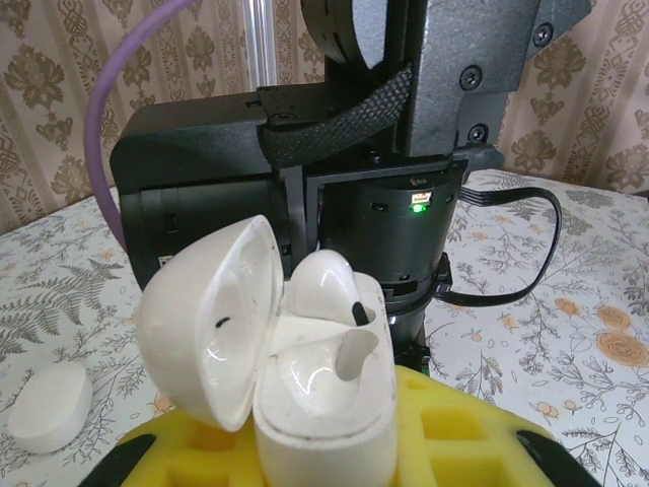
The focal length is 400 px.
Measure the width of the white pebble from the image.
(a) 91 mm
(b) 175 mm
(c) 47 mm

(c) 47 mm

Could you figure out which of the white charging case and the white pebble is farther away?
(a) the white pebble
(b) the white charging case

(a) the white pebble

